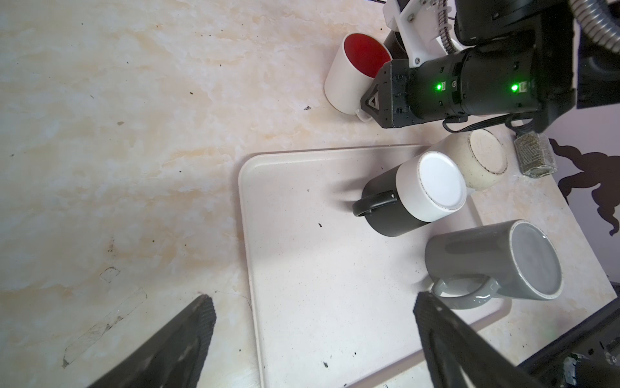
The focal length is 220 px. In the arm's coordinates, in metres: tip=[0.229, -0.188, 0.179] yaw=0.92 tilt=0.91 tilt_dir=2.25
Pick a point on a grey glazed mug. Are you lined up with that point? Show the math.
Grey glazed mug: at (500, 257)
Spot straight below the gripper: (268, 295)
Gap right in the picture: about 0.230 m
Gap up in the picture: about 0.032 m
Picture right, in the arm's axes = (cos(yaw), sin(yaw)) = (cos(0.92), sin(0.92)) = (0.606, 0.796)
Picture up, in the arm's axes = (-sin(yaw), cos(yaw)) = (-0.796, 0.606)
Move = gap right * picture right + gap up * picture up = 0.230 * (0.606, 0.796) + 0.032 * (-0.796, 0.606) = (0.114, 0.202) m
Target = tip + move = (0.229, -0.188) + (0.114, 0.202) = (0.343, 0.014) m
Distance to move = sqrt(0.114^2 + 0.202^2) = 0.232 m
Lined up (within 0.02 m)? 0.232 >= 0.02, so no
